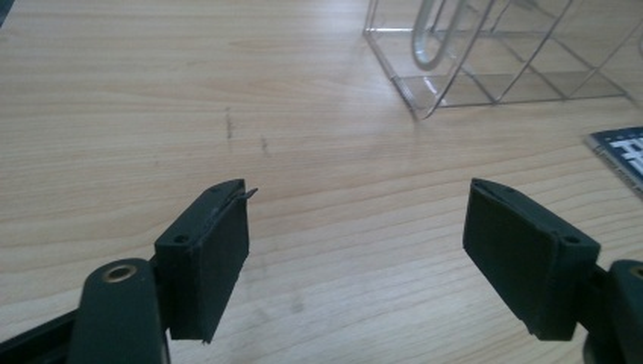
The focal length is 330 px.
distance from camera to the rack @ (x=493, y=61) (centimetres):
32.2
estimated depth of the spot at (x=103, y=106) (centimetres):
21.1
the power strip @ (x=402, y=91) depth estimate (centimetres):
Not found.
